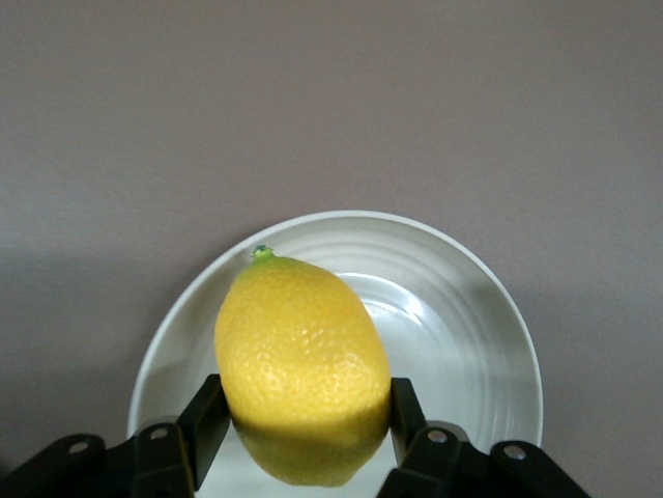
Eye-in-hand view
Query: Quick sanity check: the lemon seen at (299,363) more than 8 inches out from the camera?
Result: no
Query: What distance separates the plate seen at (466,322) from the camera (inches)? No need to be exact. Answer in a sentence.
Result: The range from the camera to the plate seen at (466,322) is 8 inches.
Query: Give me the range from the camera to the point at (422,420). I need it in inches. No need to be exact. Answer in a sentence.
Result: From the viewpoint of this photo, the point at (422,420) is 5 inches away.
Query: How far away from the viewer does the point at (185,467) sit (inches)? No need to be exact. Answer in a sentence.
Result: The depth at the point at (185,467) is 4 inches.
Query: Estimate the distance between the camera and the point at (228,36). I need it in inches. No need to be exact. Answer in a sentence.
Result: Measured from the camera, the point at (228,36) is 8 inches away.
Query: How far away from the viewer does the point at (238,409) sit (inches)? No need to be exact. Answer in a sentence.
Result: The camera is separated from the point at (238,409) by 5 inches.
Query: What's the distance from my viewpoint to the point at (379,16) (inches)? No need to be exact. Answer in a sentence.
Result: From the lens, the point at (379,16) is about 9 inches away.
